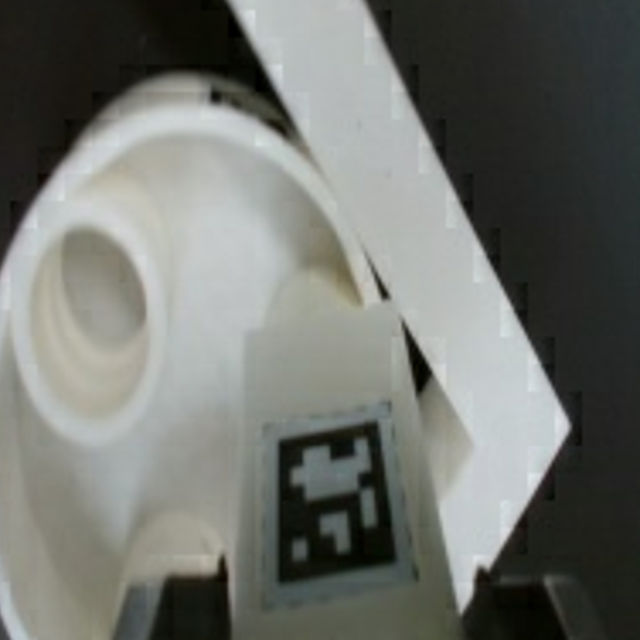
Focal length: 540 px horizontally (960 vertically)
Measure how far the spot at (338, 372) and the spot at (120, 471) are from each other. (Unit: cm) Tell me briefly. Close to 8.3 cm.
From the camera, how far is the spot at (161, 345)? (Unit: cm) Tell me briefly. It's about 13.5 cm away.
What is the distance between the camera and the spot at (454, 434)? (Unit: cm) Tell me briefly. Somewhere near 14.9 cm.
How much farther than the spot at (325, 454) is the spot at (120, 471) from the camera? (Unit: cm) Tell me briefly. 6.4 cm more distance.
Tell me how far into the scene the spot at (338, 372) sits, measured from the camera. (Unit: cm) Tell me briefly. Looks like 9.2 cm.
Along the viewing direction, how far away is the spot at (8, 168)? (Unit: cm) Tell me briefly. 13.9 cm.
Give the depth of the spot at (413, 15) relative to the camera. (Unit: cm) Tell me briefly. That's 14.8 cm.
